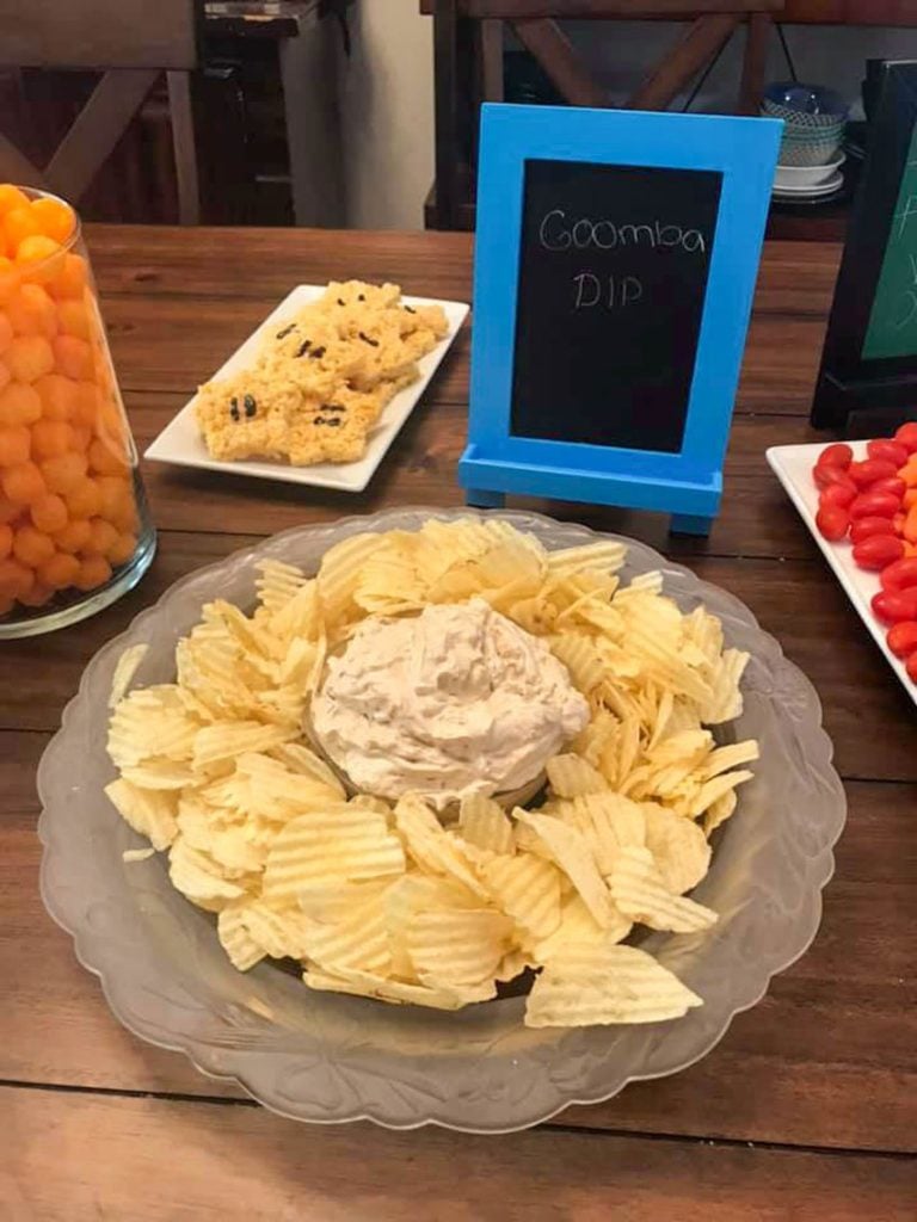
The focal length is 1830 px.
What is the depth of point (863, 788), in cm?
85.5
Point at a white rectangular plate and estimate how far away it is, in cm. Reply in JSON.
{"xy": [318, 475], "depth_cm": 105.0}
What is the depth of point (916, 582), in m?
0.918
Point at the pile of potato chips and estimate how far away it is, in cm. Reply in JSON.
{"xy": [408, 856], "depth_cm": 74.9}
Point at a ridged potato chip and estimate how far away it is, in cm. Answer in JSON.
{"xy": [607, 988], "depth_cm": 70.8}
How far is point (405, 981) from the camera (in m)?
0.716
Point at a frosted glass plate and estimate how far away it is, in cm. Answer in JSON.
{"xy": [406, 1040], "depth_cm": 71.6}
